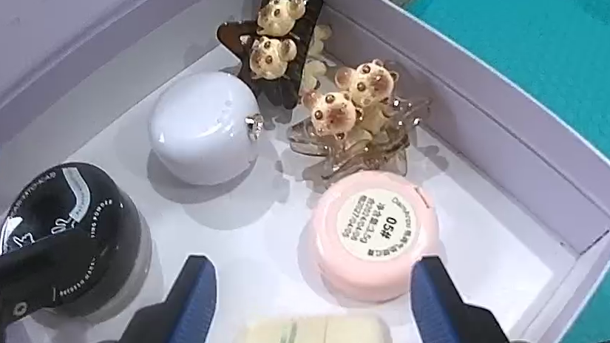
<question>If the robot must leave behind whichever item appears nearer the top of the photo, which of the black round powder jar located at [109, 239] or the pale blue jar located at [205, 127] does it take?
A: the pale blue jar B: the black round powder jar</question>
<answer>B</answer>
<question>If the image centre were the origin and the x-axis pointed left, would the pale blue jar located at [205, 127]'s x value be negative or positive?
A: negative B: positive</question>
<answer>B</answer>
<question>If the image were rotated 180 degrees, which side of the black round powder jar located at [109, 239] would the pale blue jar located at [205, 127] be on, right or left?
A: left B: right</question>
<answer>A</answer>
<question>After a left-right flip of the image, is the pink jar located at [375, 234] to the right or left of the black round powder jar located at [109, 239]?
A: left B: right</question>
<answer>A</answer>
